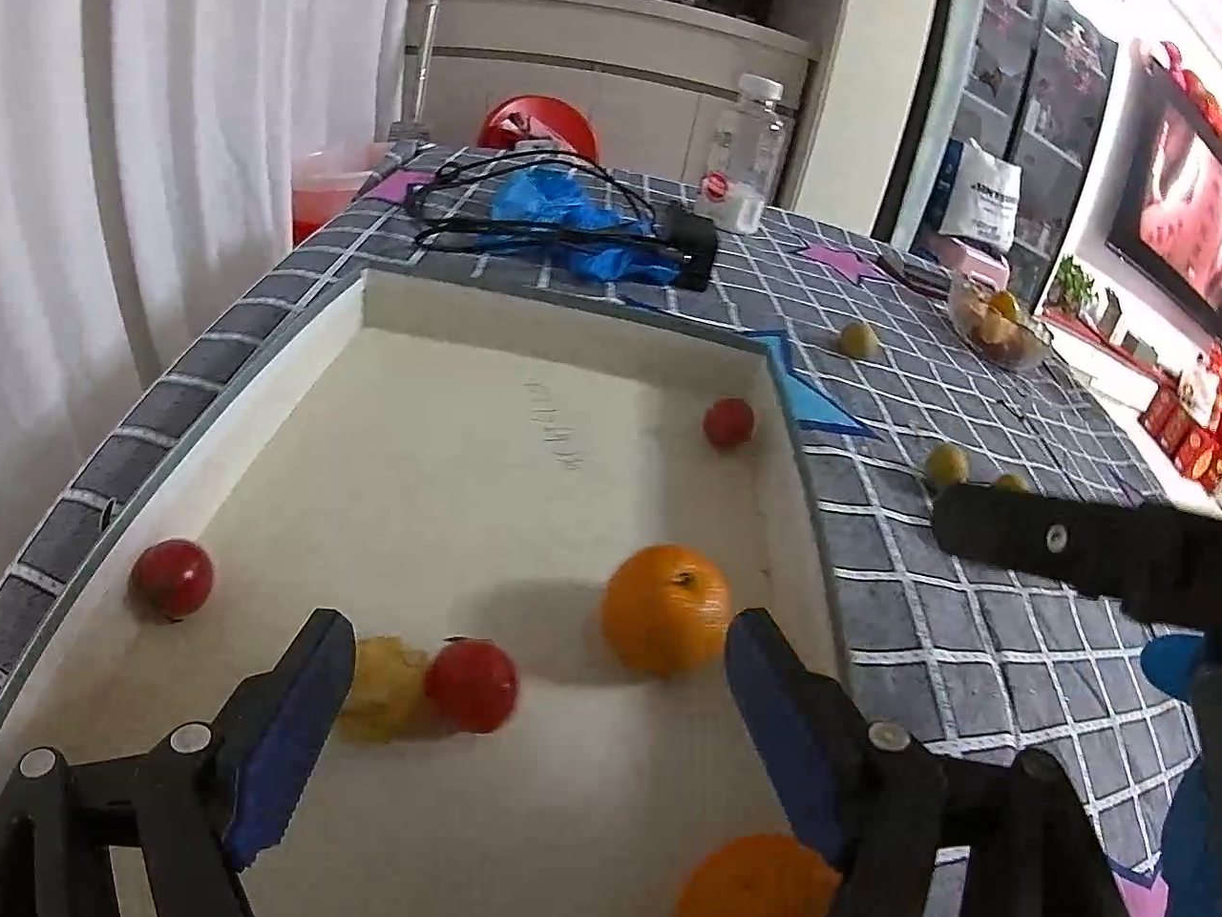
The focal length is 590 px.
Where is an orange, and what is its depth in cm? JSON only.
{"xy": [665, 608], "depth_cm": 15.0}
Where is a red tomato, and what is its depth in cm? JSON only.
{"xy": [473, 685], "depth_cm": 13.6}
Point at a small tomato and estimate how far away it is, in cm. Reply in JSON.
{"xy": [730, 422], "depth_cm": 25.1}
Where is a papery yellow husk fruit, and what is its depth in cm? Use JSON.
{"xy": [382, 690], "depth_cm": 12.7}
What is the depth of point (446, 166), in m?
0.483
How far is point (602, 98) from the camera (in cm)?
136.7
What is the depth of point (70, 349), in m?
0.460
